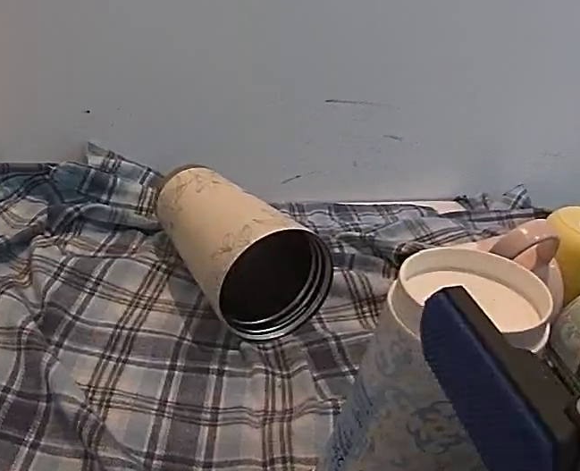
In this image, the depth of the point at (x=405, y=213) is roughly 57.5 centimetres.
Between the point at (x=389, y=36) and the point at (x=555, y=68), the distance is 24.4 centimetres.
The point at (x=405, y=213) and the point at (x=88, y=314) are 34.7 centimetres apart.
